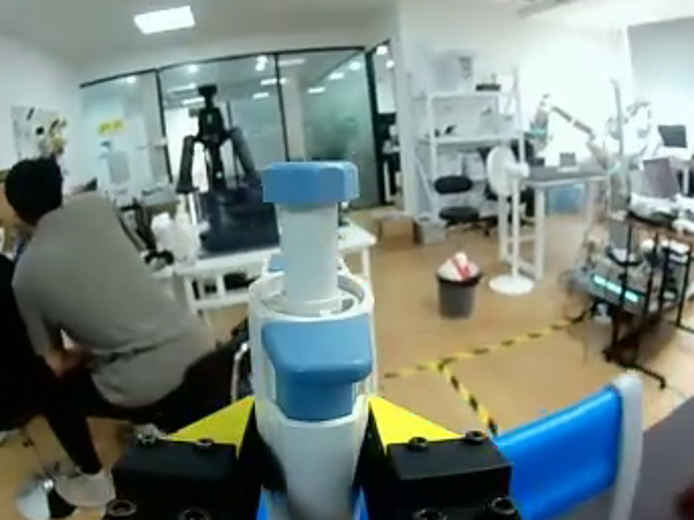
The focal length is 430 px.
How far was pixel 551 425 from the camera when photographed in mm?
211

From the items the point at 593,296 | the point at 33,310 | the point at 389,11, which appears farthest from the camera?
the point at 389,11

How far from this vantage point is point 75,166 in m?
4.386

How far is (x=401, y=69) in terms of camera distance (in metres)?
4.375

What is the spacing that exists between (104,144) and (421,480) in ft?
18.681

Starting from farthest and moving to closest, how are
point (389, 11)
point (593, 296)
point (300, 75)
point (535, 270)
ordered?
point (300, 75) > point (389, 11) > point (535, 270) > point (593, 296)

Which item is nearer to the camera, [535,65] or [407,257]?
[407,257]

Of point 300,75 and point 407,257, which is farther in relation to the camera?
point 300,75

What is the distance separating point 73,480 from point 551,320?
2.601m

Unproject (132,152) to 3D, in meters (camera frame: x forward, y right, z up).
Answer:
(4.789, -2.671, 1.335)

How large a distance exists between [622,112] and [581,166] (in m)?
0.663

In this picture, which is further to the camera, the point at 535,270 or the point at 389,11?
the point at 389,11

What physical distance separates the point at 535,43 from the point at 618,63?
1.541 meters

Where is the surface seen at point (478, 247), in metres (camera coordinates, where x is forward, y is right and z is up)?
(3.861, 1.220, 0.103)

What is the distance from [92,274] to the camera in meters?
1.007

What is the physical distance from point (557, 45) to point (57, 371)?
5.790 meters

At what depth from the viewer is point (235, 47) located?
498.3 cm

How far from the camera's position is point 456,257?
2.604 m

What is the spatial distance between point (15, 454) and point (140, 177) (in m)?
4.093

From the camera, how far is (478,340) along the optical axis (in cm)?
229.5

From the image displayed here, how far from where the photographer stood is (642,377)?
5.480 ft

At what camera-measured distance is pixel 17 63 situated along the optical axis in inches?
113.05

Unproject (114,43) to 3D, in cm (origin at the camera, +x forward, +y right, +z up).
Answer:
(405.7, -270.4, 255.3)
